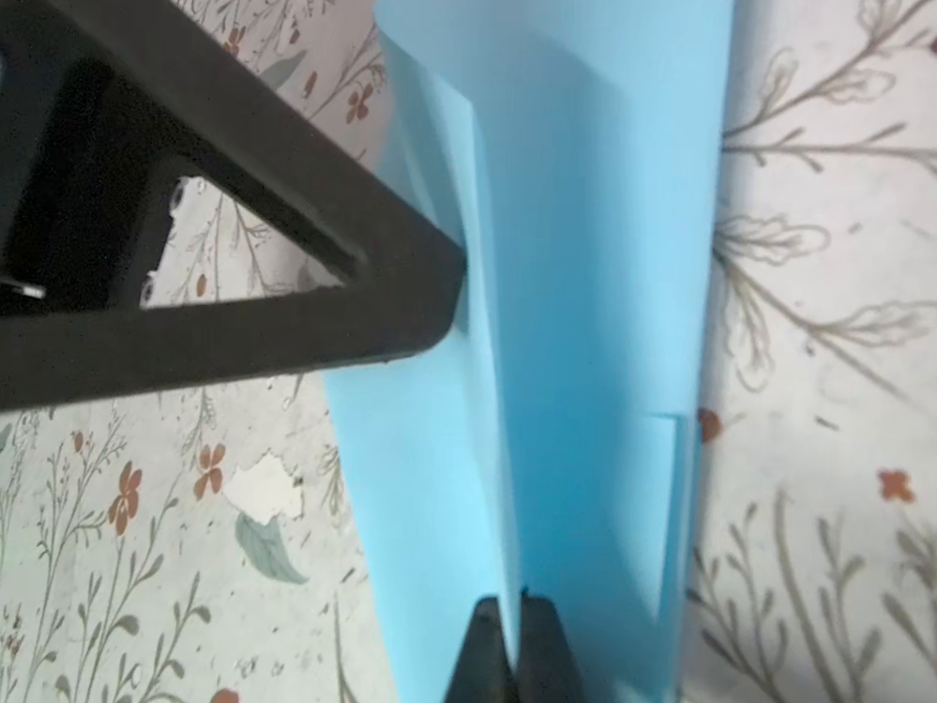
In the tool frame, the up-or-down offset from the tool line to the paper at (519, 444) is 17 millimeters up.
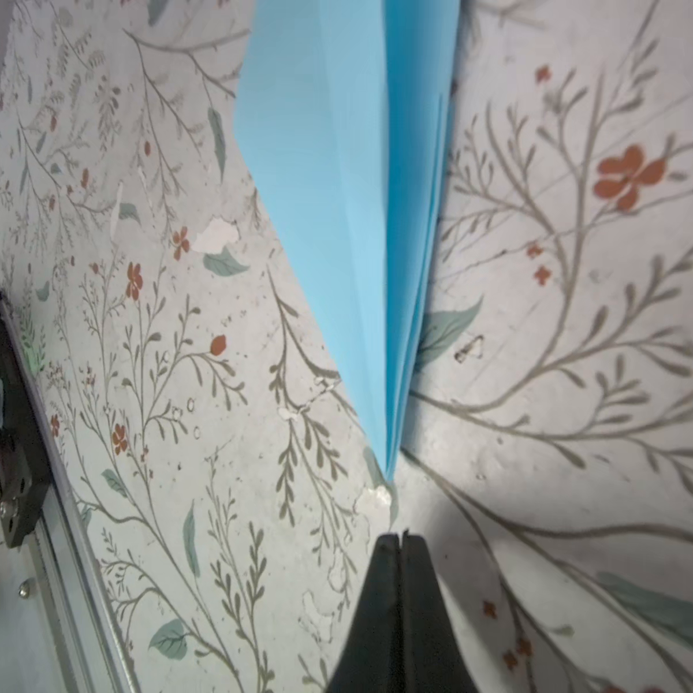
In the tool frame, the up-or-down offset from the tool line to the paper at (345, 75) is 102 millimeters up.
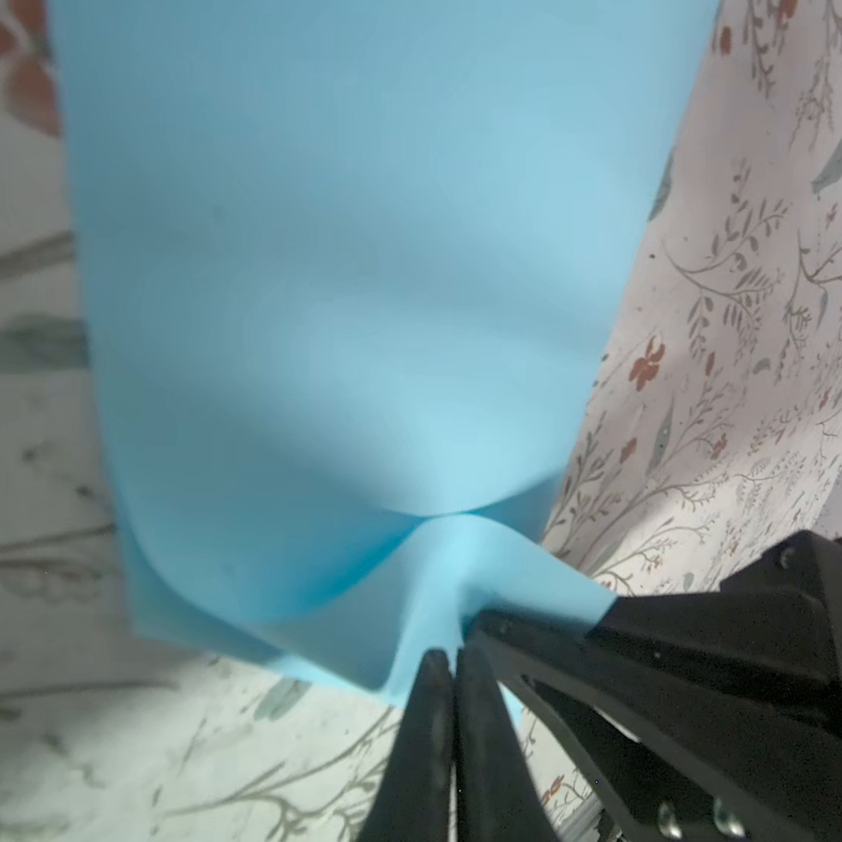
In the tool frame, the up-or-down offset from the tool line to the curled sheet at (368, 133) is 86 millimeters up.
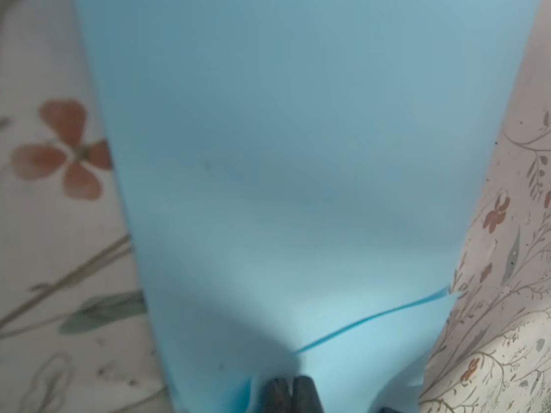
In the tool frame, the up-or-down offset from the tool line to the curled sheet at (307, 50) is 84 millimeters up.
